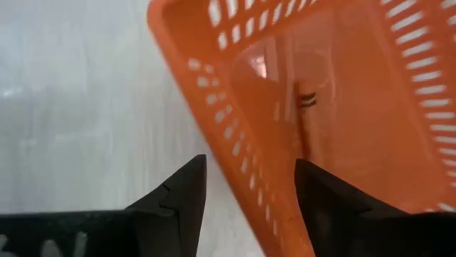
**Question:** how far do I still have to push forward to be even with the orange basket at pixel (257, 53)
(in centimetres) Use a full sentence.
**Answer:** Moving straight along its axis, the tool tip reaches the level of the orange basket at pixel (257, 53) after 3.3 cm.

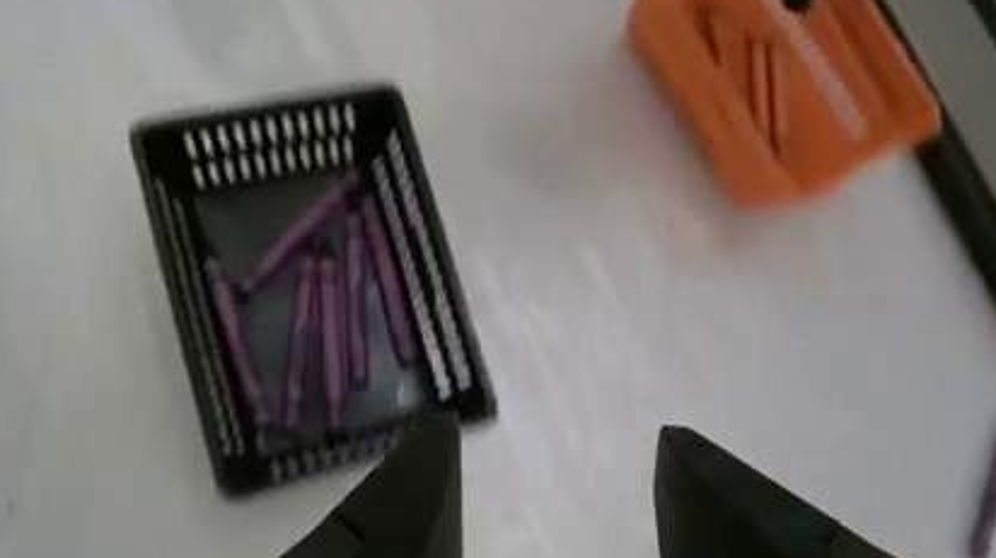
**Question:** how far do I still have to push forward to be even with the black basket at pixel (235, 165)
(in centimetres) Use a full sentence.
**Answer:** Moving straight along its axis, the tool tip reaches the level of the black basket at pixel (235, 165) after 25.5 cm.

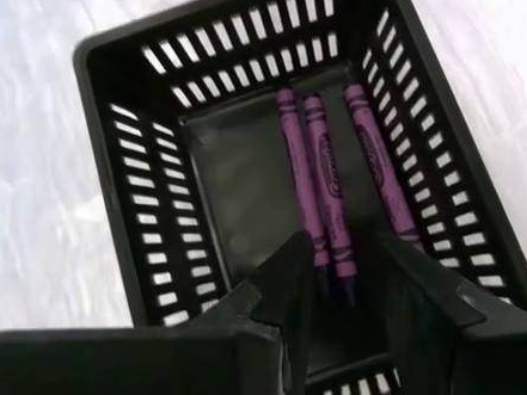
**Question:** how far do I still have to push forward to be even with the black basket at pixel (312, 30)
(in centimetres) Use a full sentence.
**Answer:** Moving straight along its axis, the tool tip reaches the level of the black basket at pixel (312, 30) after 6.9 cm.

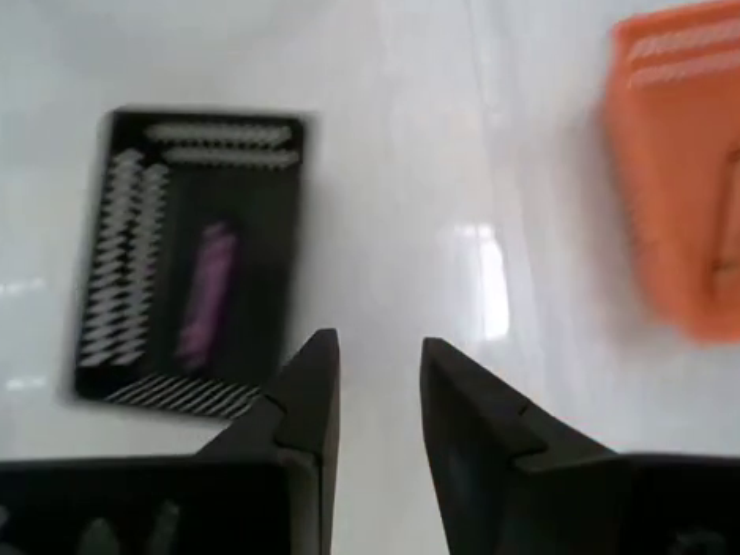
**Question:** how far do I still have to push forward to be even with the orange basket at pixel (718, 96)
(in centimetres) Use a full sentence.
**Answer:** Moving straight along its axis, the tool tip reaches the level of the orange basket at pixel (718, 96) after 19.8 cm.

